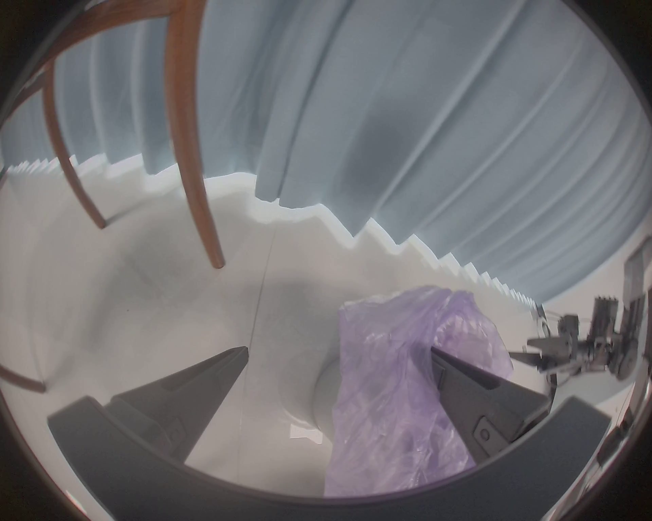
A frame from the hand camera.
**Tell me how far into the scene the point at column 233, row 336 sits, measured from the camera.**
10.8 in.

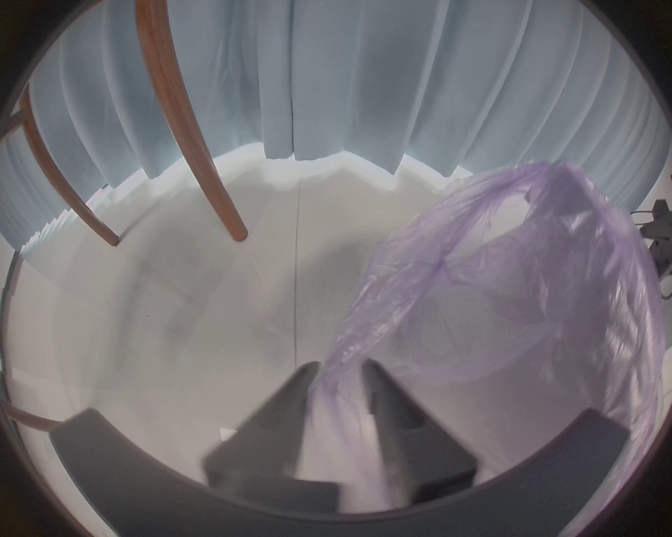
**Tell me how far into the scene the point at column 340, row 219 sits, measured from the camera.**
12.8 in.

